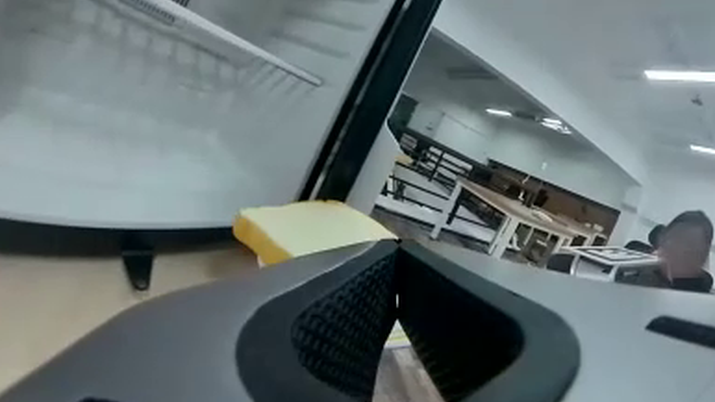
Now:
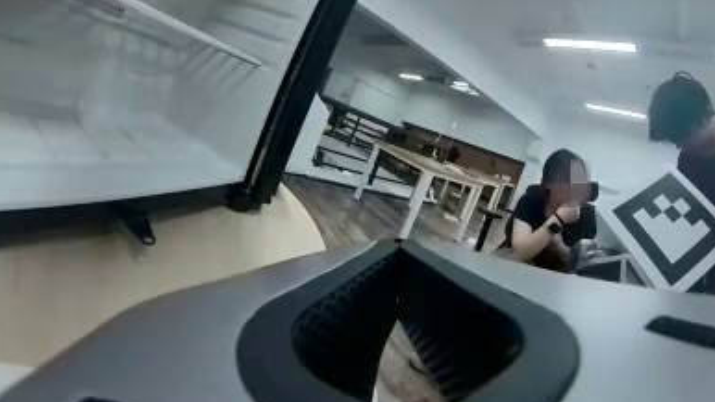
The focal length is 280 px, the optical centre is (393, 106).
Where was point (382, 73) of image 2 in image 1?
[469, 107]
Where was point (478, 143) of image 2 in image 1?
[570, 187]
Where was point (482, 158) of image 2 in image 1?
[573, 204]
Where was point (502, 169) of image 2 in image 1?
[595, 217]
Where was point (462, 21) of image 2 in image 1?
[554, 53]
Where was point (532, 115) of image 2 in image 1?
[631, 158]
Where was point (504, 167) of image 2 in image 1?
[597, 215]
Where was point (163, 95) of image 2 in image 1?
[218, 112]
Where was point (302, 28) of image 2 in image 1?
[372, 40]
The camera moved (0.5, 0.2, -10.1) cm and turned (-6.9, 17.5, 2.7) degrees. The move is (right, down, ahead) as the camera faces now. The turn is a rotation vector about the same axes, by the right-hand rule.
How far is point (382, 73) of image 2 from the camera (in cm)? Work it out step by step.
In image 1: (469, 107)
Lens distortion: small
With the camera's turn undone = (469, 107) rotated by (6.9, -17.5, -2.7) degrees = (381, 72)
Parallax in x = 381 - 382 = -1 px, too small to triangulate
Depth ≈ 507.1 cm
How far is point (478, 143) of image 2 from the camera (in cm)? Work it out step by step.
In image 1: (570, 187)
Lens distortion: too large to triangulate
Depth ≈ 547.7 cm
